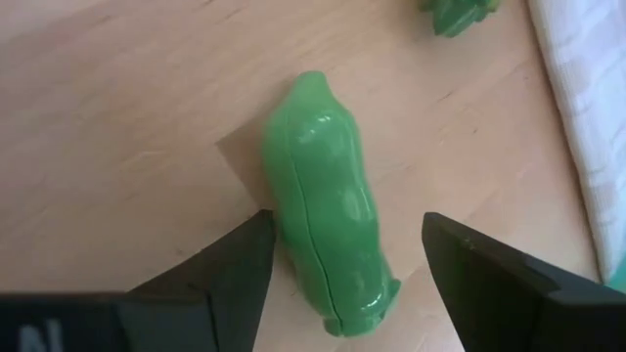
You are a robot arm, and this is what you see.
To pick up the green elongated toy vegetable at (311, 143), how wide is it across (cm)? 2.8 cm
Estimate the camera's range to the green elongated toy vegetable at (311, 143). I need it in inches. 3.3 in
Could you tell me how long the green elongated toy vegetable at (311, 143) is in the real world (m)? 0.079 m
